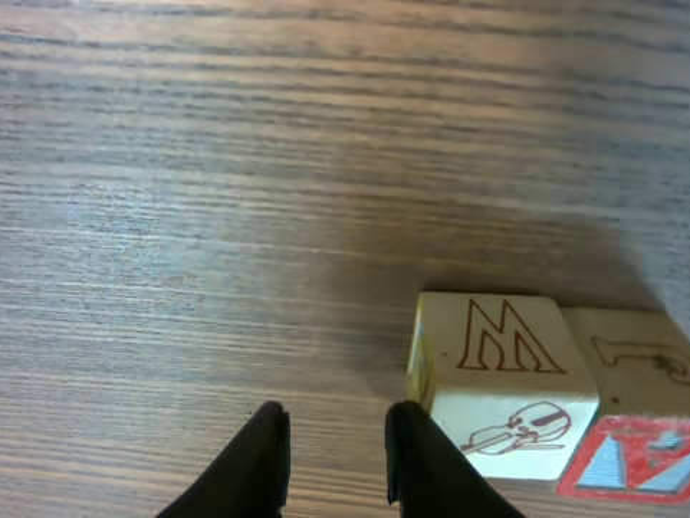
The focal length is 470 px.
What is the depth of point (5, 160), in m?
0.095
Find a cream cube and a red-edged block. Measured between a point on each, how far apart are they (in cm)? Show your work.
Cream cube: at (502, 386), depth ≈ 8.5 cm
Red-edged block: at (649, 459), depth ≈ 9.1 cm
Offset in the image plane ≈ 3.5 cm
Depth offset = 9.1 - 8.5 = 0.6 cm
Total distance = √(offset in the image plane² + depth offset²) = √(3.5² + 0.6²) = 3.6 cm
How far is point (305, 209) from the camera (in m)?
0.098
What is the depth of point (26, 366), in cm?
13.2
